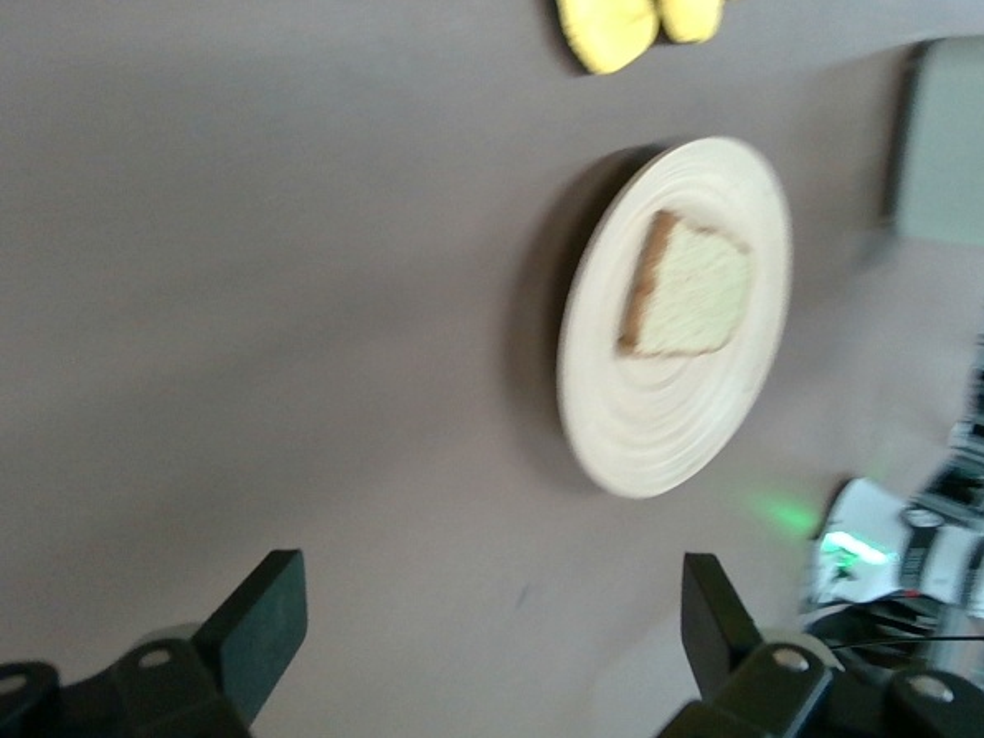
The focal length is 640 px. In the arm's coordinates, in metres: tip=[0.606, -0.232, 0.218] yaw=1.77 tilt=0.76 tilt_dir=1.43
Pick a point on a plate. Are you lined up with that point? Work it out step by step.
Plate: pixel (648, 420)
Going straight down, the gripper lands at: (218, 375)
Offset right in the image ≈ 0.330 m
Offset up in the image ≈ -0.125 m
Image right, in the arm's axes = (cos(yaw), sin(yaw)) = (cos(1.77), sin(1.77)) = (-0.198, 0.980)
Image up, in the arm's axes = (-sin(yaw), cos(yaw)) = (-0.980, -0.198)
Move = offset right × image right + offset up × image up = 0.330 × (-0.198, 0.980) + (-0.125) × (-0.980, -0.198) = (0.057, 0.348) m
Goal = tip + move = (0.606, -0.232) + (0.057, 0.348) = (0.663, 0.116) m
Length of the move = √(0.057² + 0.348²) = 0.353 m
Lined up (within 0.02 m)? 0.353 ≥ 0.02, so no
